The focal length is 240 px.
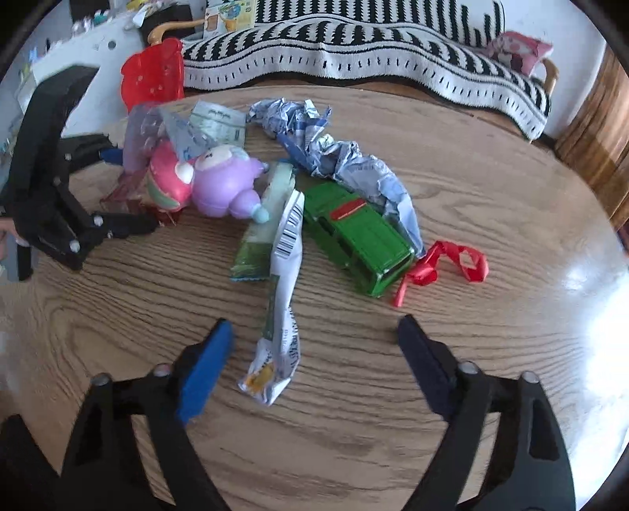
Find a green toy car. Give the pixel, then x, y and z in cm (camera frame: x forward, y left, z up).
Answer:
[362,236], at (12.4, -2.4, 1.1)

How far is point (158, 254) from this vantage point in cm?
15.1

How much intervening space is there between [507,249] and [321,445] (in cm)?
18.6

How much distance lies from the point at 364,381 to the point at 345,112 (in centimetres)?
26.1

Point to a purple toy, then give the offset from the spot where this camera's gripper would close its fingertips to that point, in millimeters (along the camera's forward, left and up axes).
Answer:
(228,181), offset (-7, 49, 79)

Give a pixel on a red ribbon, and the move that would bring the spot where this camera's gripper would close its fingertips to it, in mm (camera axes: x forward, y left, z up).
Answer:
(450, 249), offset (3, -81, 42)

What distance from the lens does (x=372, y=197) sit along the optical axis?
0.143m

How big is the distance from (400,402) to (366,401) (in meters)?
0.018

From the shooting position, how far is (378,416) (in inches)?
3.98

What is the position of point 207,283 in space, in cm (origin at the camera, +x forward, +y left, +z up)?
(14.0, 6.8, -1.6)

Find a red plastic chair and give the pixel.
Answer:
(153,75)

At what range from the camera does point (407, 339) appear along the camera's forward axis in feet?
0.331

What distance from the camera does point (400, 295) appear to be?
12.7 centimetres

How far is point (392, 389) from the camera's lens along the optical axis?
10.8 cm

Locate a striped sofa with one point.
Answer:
[354, 43]

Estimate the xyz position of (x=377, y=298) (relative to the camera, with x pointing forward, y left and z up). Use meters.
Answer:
(0.133, -0.035, -0.023)

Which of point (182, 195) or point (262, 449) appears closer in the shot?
point (262, 449)

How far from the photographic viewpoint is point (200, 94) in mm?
699

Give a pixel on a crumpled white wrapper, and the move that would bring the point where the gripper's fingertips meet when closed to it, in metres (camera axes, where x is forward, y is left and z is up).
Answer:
(281, 315), offset (-0.015, 0.018, 0.009)

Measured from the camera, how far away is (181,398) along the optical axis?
0.059m

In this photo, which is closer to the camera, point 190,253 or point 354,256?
point 354,256

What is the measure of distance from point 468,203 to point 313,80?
0.726 metres

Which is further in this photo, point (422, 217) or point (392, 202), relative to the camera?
point (422, 217)
